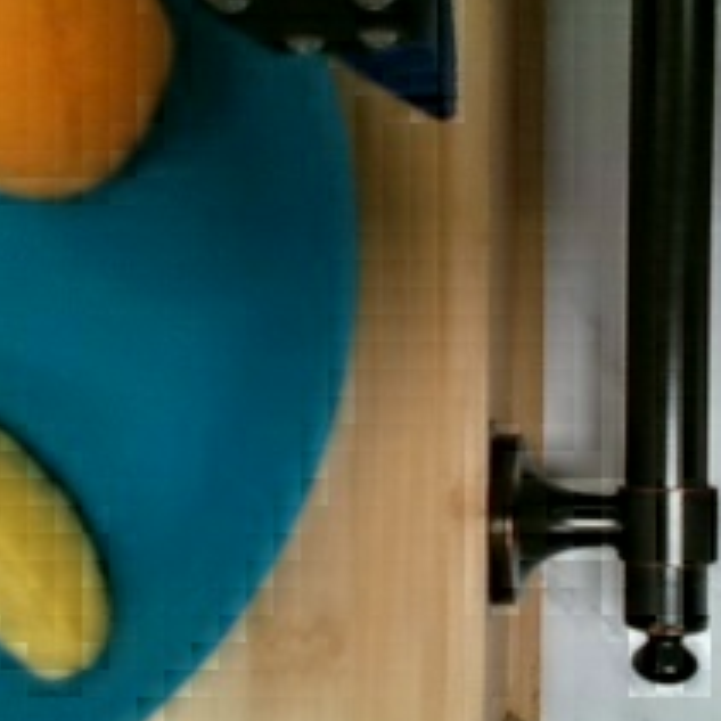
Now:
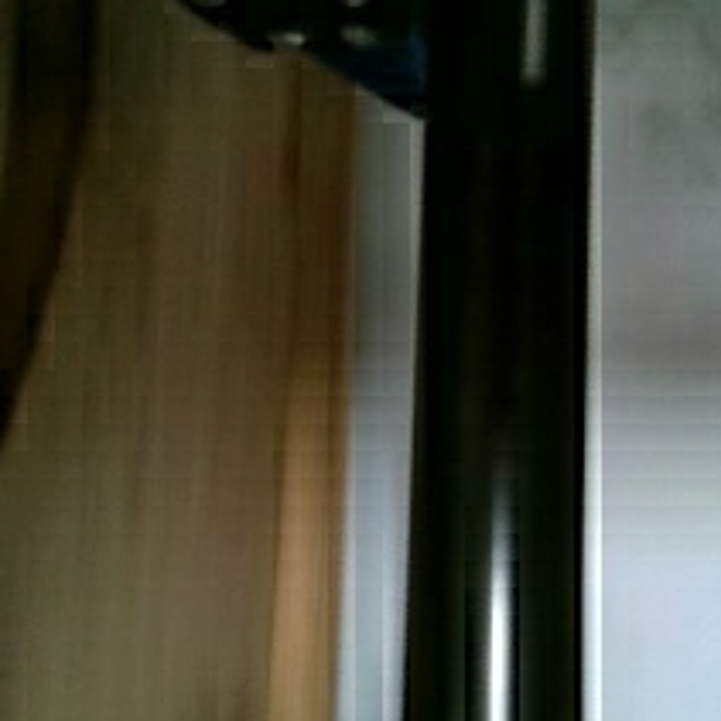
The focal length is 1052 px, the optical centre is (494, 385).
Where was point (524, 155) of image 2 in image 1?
[687, 122]
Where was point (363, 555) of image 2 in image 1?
[564, 338]
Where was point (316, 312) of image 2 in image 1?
[538, 197]
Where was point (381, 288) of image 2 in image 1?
[568, 181]
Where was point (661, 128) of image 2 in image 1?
out of view
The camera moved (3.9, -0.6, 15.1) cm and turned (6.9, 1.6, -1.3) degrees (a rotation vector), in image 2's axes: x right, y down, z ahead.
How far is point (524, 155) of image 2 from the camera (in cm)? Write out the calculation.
Same point in image 1: (687, 122)
Lens distortion: small
Corrected for the turn = (687, 122) rotated by (-6.9, -1.6, 1.3) degrees = (657, 258)
Shift in x = 657 - 524 = 133 px
Pixels from centre = 657 - 494 = 163 px
Depth = (focal length * move right - pixels from centre * move ahead) / shift = (1052 * 3.9 - 163 * 15.1) / 133 = (4102.8 - 2461.3) / 133 = 1641.5 / 133 = 12.3 cm
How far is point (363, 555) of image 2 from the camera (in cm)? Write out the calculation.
Same point in image 1: (564, 338)
Lens distortion: small
Corrected for the turn = (564, 338) rotated by (-6.9, -1.6, 1.3) degrees = (534, 466)
Shift in x = 534 - 363 = 171 px
Pixels from centre = 534 - 494 = 40 px
Depth = (focal length * move right - pixels from centre * move ahead) / shift = (1052 * 3.9 - 40 * 15.1) / 171 = (4102.8 - 604) / 171 = 3498.8 / 171 = 20.5 cm
